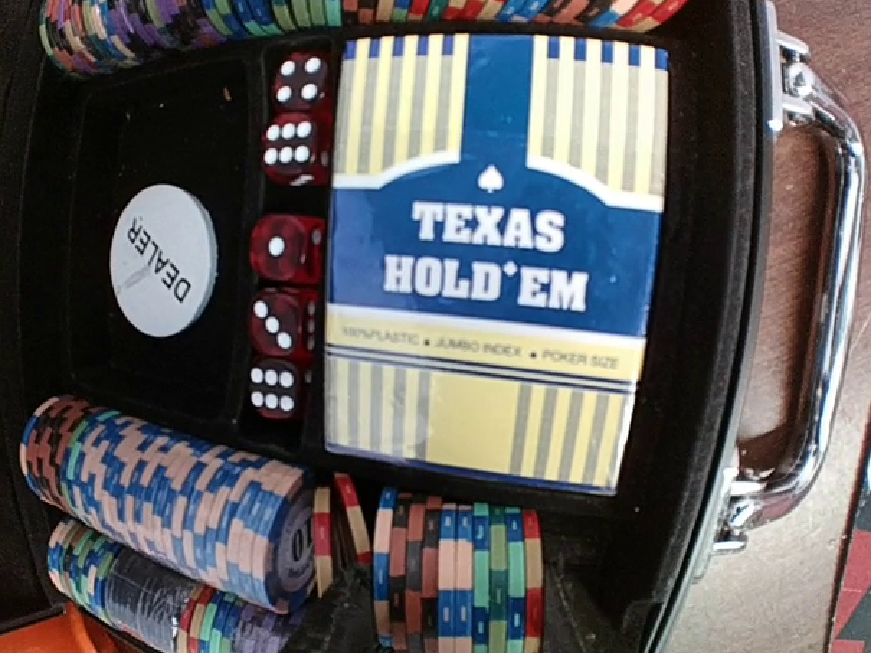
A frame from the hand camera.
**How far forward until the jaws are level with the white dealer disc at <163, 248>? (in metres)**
0.063 m

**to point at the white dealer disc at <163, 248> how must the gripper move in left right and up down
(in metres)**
Left: 0.089 m; up: 0.058 m

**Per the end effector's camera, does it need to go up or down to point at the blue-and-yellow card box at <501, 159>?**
Up

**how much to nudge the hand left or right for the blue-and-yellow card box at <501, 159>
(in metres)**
Right: 0.008 m

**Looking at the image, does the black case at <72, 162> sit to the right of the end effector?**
No

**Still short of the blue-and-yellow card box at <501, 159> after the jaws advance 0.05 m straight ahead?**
No

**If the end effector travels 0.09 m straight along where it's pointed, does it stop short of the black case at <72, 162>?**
No

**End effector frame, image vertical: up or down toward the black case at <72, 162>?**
Up

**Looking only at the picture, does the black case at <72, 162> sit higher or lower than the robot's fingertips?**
Higher

